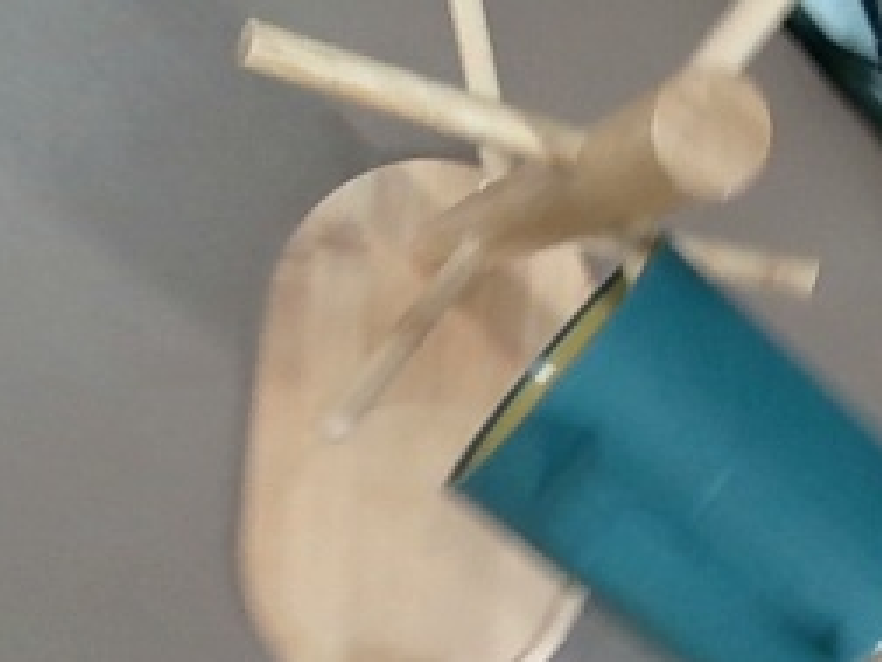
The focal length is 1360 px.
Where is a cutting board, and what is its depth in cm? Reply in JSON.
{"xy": [390, 597], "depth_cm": 53.6}
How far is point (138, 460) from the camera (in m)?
0.515
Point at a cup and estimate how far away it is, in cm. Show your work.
Position in the image: (670, 457)
Endpoints: (617, 612), (814, 380)
Span in the image = √((814 − 617)² + (612 − 380)²) = 304 px
Physical span ≈ 7.0 cm
Depth = focal length × physical span ÷ span in the image = 1360 × 7.0 ÷ 304 = 31.3 cm
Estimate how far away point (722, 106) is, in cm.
25.5
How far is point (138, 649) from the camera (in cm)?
52.2
